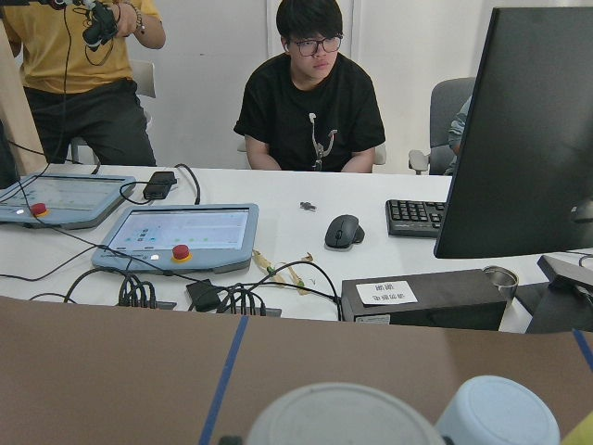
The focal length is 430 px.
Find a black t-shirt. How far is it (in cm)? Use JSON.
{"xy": [276, 108], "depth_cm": 148.8}
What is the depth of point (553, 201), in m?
0.554
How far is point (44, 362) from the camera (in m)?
0.484
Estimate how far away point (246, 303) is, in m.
0.647
